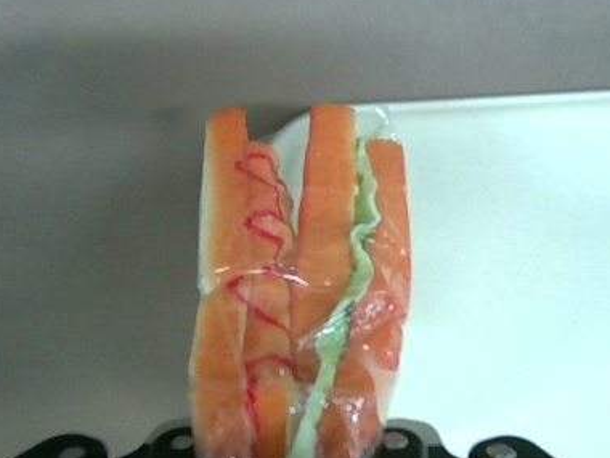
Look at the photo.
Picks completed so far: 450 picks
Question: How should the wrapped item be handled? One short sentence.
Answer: Grip it gently by its sides so it doesn't get squashed or slip in its wrapping.

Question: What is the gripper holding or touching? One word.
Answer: Hotdog

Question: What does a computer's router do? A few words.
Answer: Forwards data between networks

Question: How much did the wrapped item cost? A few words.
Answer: Can't tell from the photo

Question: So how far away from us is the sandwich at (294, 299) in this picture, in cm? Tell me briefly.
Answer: Approximately 12.6 cm.

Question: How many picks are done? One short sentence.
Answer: 450 picks have been completed so far.

